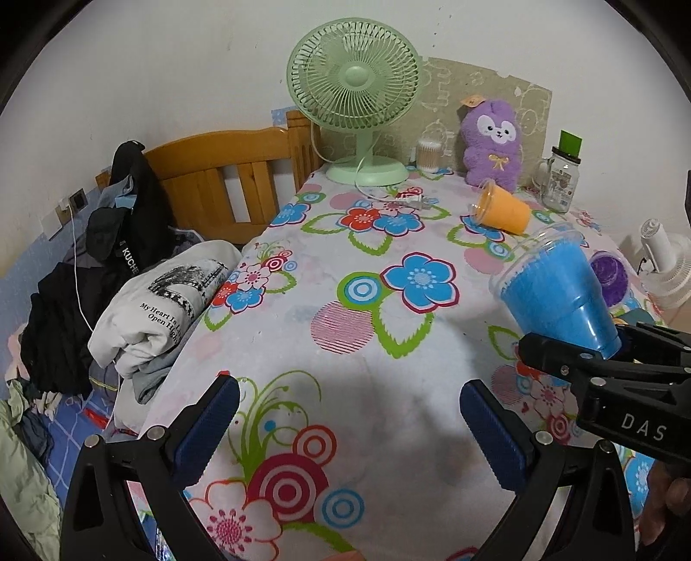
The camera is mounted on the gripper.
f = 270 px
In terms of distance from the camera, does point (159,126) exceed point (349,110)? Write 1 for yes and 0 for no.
1
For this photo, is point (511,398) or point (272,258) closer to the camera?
point (511,398)
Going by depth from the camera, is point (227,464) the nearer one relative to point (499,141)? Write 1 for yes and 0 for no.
1
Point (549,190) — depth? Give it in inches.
16.4
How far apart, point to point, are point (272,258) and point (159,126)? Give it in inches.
28.9
